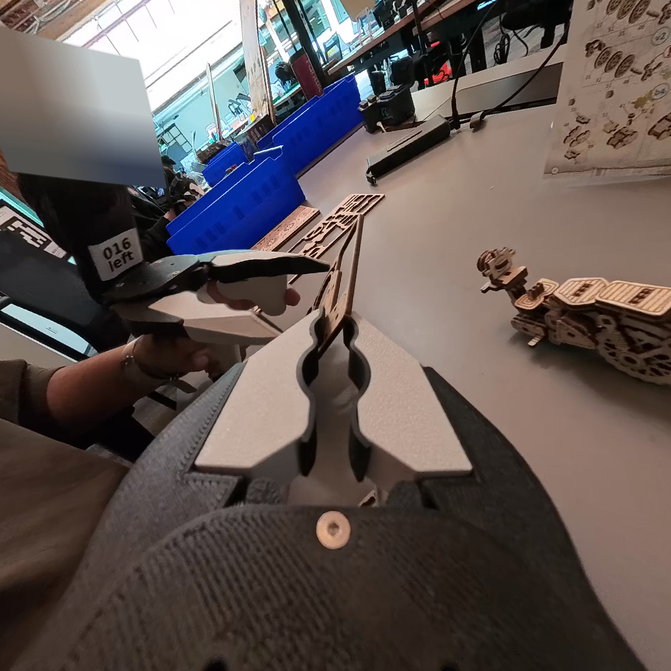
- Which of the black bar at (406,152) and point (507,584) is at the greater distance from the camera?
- The black bar at (406,152).
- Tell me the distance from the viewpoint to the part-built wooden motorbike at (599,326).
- ~5.3 inches.
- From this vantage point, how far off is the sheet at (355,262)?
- ~5.6 inches.
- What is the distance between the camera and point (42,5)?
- ~142.2 inches.
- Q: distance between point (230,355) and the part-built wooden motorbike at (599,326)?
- ~8.2 inches.
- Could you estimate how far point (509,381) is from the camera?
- ~6.6 inches.
